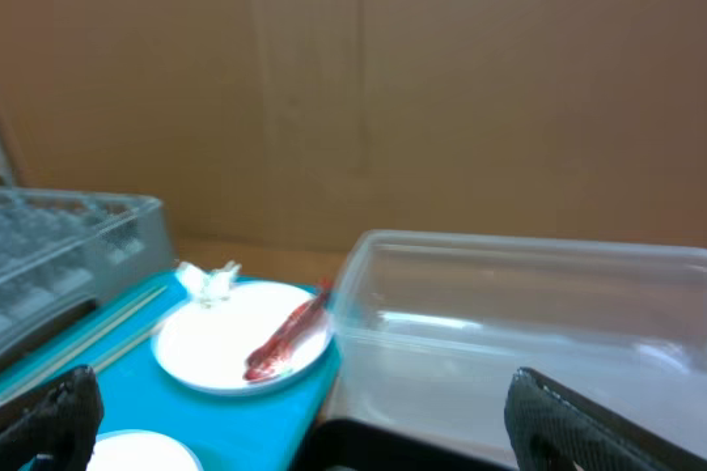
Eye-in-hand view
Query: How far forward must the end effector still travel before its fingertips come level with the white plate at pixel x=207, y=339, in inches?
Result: 12.0 in
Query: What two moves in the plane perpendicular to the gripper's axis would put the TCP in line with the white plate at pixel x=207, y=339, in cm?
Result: left: 10.5 cm, down: 22.9 cm
